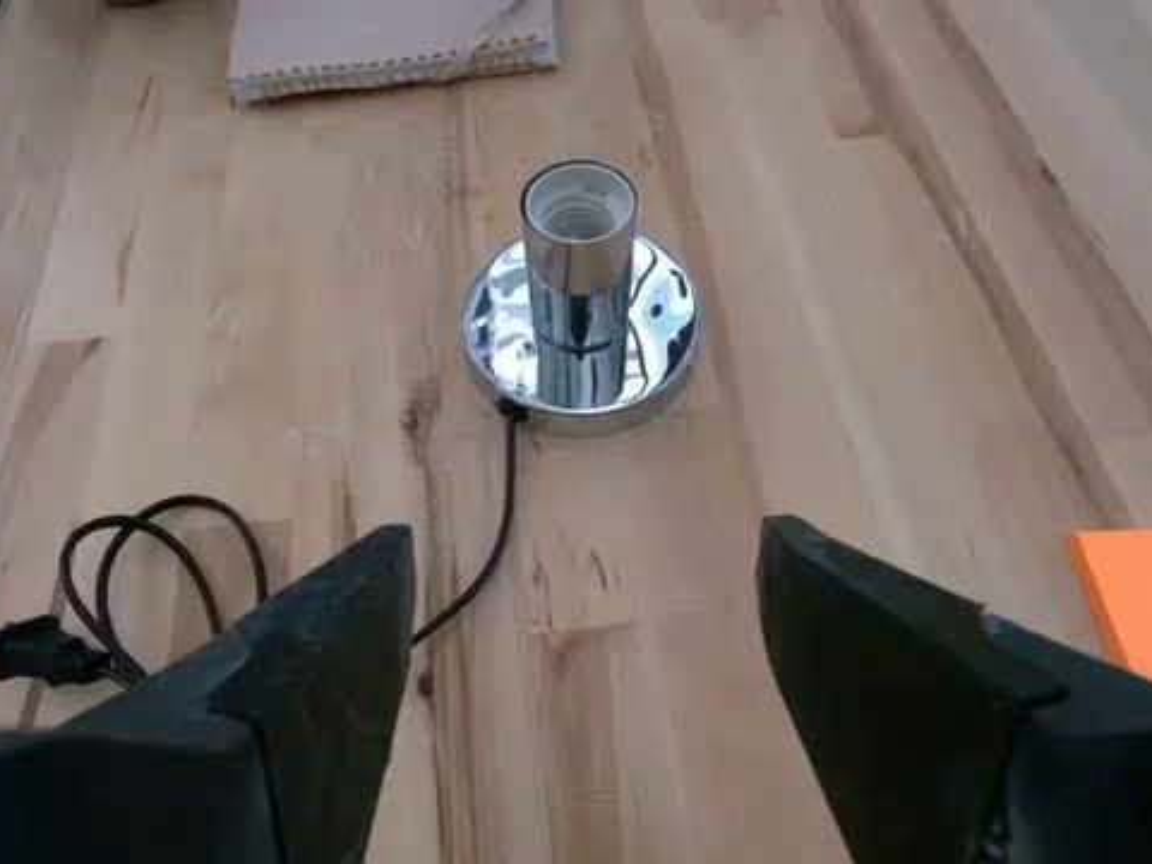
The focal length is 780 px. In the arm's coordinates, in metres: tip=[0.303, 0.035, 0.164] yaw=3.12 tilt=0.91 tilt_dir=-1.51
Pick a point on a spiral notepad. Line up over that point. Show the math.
Spiral notepad: pixel (313, 46)
Going straight down, the gripper lands at: (595, 755)
Gap right in the picture ≈ -0.141 m
Gap up in the picture ≈ 0.385 m
Picture right, in the arm's axes = (cos(yaw), sin(yaw)) = (cos(3.12), sin(3.12)) = (-1.000, 0.022)
Picture up, in the arm's axes = (-sin(yaw), cos(yaw)) = (-0.022, -1.000)
Move = gap right · picture right + gap up · picture up = -0.141 · (-1.000, 0.022) + 0.385 · (-0.022, -1.000) = (0.133, -0.388) m
New position = tip + move = (0.303, 0.035) + (0.133, -0.388) = (0.436, -0.353) m
Distance to move = √(0.133² + (-0.388)²) = 0.410 m
Lined up already (within 0.02 m)? 0.410 ≥ 0.02, so no
